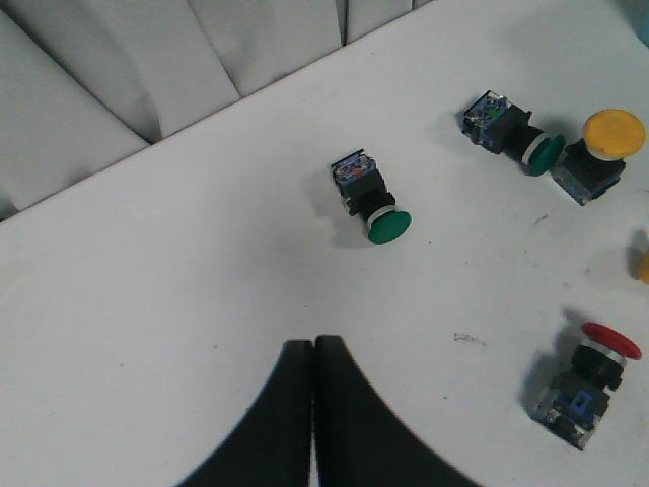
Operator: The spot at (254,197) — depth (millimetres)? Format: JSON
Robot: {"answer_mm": 462}
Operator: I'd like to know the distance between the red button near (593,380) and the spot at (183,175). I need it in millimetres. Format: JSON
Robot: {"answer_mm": 380}
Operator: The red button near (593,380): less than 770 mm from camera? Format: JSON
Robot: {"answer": true}
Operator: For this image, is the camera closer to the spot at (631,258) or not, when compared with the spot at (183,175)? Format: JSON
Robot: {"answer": true}
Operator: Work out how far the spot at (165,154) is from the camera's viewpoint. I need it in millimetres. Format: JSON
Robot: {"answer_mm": 496}
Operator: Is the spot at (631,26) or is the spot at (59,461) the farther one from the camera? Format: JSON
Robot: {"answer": "spot at (631,26)"}
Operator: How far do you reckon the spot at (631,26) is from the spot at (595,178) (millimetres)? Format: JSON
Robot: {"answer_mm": 191}
